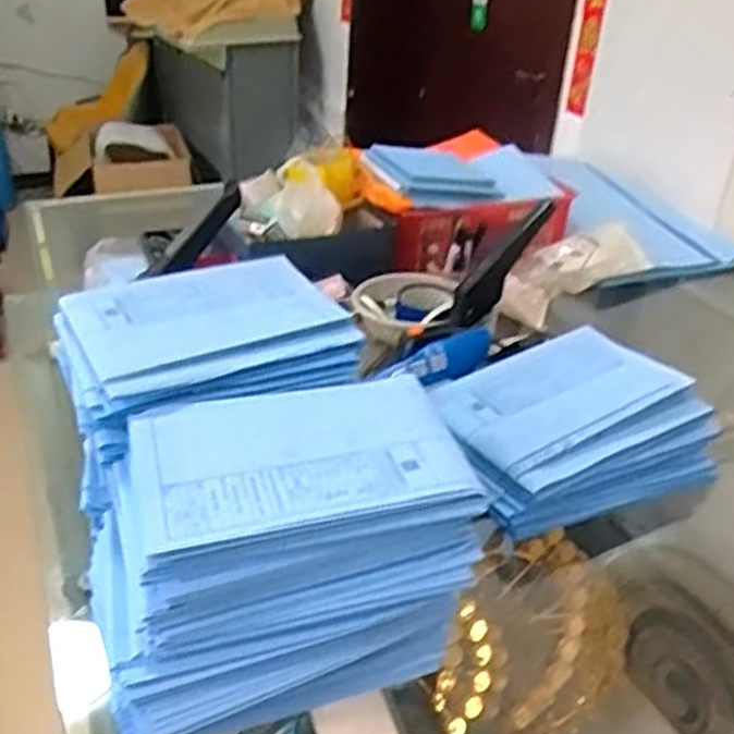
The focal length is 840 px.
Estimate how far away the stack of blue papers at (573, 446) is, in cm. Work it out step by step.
Edges: (473, 469), (695, 384)
Actual size ≈ 29.9 cm
Size in pixels = √((695 − 473)² + (469 − 384)²) = 238 px
Distance = focal length × actual size / size in pixels = 840 × 29.9 / 238 = 105.5 cm
